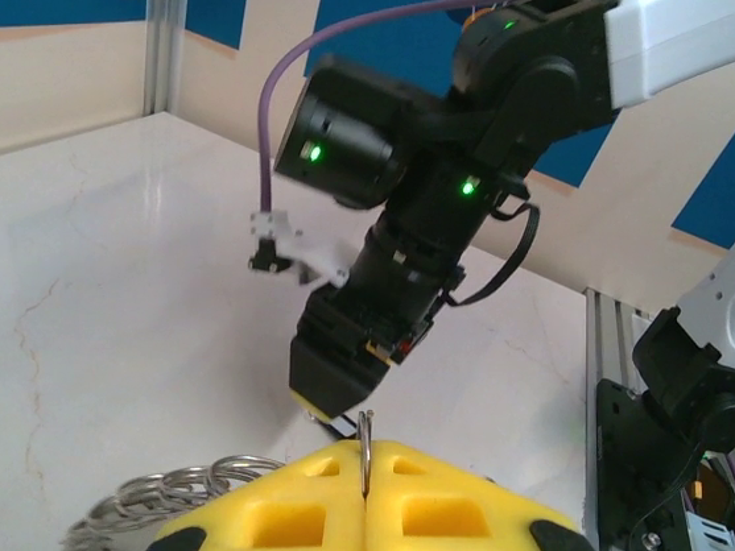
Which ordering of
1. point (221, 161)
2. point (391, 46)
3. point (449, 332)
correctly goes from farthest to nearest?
point (221, 161) → point (391, 46) → point (449, 332)

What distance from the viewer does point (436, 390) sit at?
478 millimetres

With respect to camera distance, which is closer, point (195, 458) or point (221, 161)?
point (195, 458)

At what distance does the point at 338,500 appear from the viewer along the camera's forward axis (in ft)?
0.230

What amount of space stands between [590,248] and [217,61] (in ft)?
2.031

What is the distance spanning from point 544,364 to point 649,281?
0.259m

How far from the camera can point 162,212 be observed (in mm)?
590

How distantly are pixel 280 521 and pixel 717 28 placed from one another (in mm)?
283

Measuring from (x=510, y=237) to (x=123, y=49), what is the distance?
0.627 m

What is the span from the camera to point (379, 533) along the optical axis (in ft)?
0.204

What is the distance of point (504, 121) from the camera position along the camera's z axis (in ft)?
0.808

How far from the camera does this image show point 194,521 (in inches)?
2.56

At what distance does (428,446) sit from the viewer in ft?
1.383

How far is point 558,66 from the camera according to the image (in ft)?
0.770

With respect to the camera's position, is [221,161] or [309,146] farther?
[221,161]

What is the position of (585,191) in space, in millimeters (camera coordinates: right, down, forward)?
(287, -110, 686)

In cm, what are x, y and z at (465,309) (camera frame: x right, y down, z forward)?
(11.3, 3.9, 60.4)
